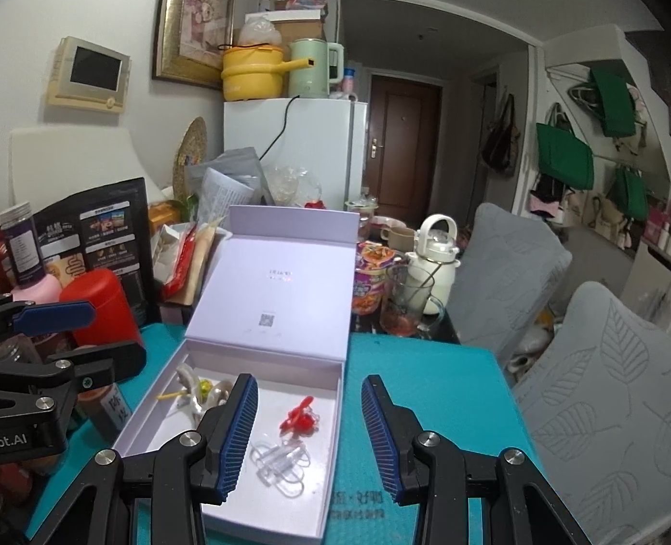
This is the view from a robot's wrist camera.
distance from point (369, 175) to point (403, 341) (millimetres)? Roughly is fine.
It's about 3597 mm.
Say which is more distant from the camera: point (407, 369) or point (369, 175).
Point (369, 175) is the more distant one.
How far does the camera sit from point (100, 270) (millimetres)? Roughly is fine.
Maybe 328 mm.
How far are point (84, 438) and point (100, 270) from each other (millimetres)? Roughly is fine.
Approximately 239 mm.
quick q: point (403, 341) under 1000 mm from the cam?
Yes.
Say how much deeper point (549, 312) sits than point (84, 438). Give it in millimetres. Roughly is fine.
1318 mm more distance.
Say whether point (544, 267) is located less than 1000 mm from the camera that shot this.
Yes.
